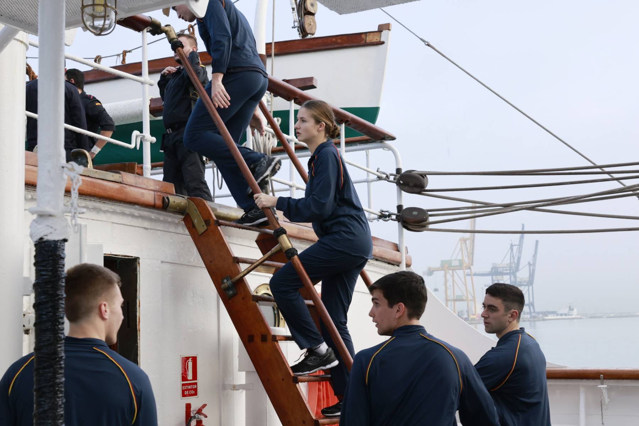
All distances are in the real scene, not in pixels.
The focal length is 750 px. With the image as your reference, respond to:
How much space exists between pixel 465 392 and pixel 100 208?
202 centimetres

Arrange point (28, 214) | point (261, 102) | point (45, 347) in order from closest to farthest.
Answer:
point (45, 347)
point (28, 214)
point (261, 102)

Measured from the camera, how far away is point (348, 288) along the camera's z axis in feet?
12.6

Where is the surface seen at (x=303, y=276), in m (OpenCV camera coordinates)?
(-0.07, 0.30, 3.54)

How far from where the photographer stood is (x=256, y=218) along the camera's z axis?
416 centimetres

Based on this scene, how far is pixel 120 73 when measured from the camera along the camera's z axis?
4.08 metres

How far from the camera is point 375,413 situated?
8.81 feet

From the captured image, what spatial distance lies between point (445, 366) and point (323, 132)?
153cm

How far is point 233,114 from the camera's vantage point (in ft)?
14.4

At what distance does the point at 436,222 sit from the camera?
6695mm

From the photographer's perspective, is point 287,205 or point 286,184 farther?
point 286,184

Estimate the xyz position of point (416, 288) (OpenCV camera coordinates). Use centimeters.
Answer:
(37, 29, 286)

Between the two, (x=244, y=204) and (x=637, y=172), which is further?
(x=637, y=172)

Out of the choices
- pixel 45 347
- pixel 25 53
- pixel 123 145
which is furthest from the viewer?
pixel 123 145

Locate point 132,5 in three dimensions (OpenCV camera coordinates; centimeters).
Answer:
(-60, -66, 238)

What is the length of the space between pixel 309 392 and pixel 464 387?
81.7 inches

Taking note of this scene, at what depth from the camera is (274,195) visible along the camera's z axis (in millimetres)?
6762

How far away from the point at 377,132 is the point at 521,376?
11.8 ft

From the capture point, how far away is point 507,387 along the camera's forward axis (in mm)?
3424

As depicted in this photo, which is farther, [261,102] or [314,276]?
[261,102]

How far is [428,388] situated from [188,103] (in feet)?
10.3

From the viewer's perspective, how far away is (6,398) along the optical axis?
6.77 feet

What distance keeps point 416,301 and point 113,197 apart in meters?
1.74
